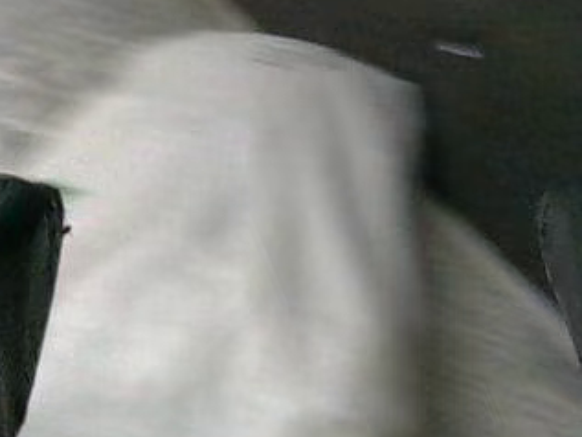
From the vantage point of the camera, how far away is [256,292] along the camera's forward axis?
1.538 feet

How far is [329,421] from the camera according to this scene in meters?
0.419

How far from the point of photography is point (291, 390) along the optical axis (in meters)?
0.429

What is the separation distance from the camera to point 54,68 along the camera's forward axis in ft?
3.147

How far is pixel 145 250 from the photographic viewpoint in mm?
481

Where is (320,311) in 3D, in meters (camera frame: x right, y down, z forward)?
(0.017, 0.057, 0.469)

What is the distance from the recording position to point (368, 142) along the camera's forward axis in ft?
2.076

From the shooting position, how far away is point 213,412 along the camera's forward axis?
0.424 metres

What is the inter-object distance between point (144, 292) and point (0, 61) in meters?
0.622

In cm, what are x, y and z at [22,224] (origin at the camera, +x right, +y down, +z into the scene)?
(-3.1, 0.1, 8.6)

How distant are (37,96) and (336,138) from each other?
458 millimetres

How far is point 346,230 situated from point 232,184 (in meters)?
0.087

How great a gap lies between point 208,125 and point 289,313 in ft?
0.652

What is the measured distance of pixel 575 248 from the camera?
99mm

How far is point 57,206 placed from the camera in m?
0.101

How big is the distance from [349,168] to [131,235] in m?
0.188

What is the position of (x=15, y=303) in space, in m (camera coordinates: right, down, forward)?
(-0.032, 0.010, 0.085)
